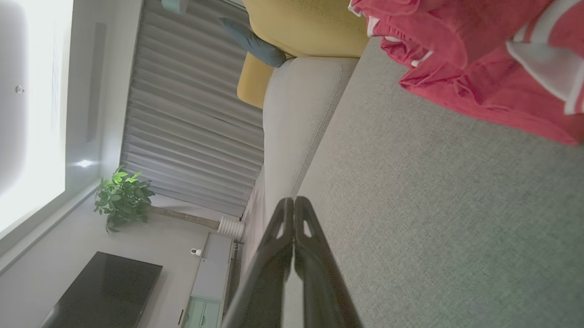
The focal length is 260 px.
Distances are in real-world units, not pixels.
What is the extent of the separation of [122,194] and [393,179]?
3812 millimetres

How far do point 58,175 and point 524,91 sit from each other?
13.151ft

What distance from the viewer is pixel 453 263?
14.8 centimetres

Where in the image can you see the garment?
(489, 55)

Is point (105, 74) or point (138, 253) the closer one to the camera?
point (138, 253)

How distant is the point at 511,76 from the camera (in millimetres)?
142

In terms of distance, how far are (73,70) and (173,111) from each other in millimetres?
1200

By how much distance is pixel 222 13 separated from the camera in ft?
11.095

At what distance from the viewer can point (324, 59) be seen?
2.745 ft

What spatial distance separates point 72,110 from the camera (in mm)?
2945

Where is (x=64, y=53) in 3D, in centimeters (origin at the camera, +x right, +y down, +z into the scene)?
(-224.4, -109.6, 252.1)

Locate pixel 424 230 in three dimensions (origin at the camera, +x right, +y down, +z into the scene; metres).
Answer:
(0.091, 0.046, 0.173)

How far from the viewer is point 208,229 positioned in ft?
12.120

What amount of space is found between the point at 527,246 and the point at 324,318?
0.410ft

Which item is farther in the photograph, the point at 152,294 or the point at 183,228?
the point at 183,228

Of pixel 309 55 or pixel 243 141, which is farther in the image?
pixel 243 141

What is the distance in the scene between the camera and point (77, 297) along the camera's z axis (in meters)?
2.167

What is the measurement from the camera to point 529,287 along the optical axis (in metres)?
0.112
